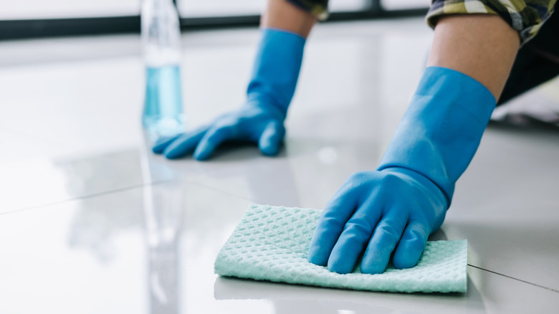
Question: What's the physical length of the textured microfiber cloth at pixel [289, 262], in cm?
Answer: ~26.7cm

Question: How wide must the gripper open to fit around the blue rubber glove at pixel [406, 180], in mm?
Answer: ~95mm

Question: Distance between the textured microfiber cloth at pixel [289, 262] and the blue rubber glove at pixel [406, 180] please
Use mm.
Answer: ~179mm

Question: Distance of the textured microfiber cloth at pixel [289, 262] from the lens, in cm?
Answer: ~103.8cm

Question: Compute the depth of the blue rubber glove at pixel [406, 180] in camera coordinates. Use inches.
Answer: ~43.7in

